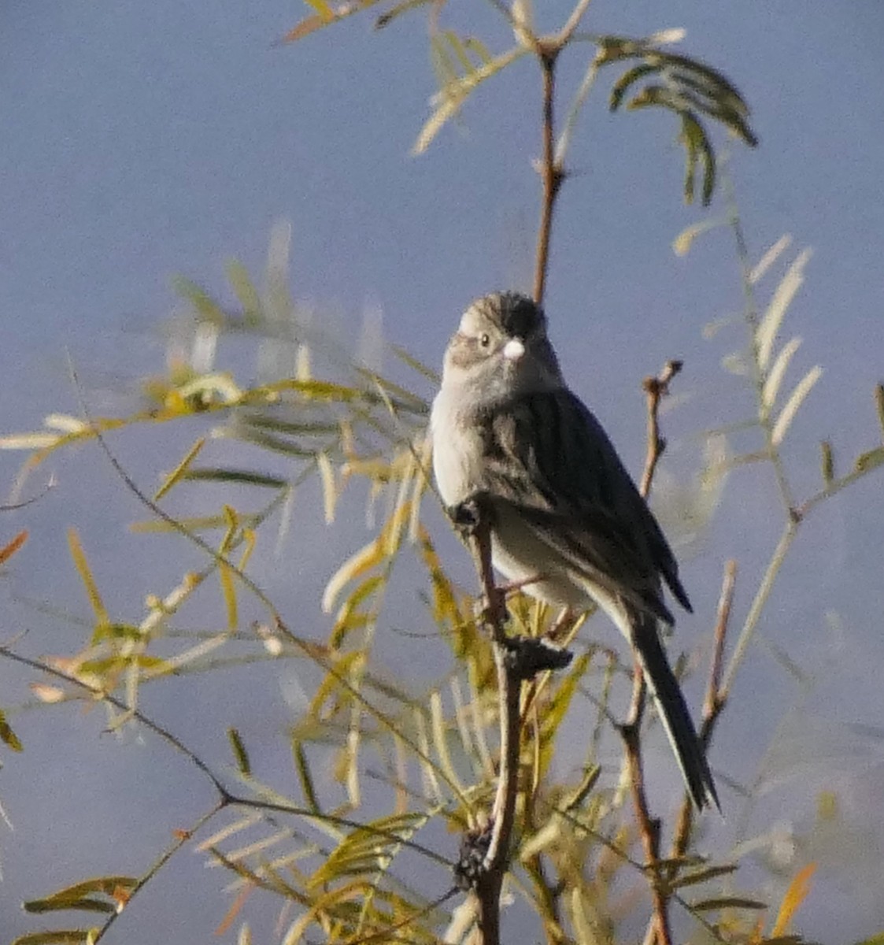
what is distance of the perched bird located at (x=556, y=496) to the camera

About 43.5 centimeters from the camera.

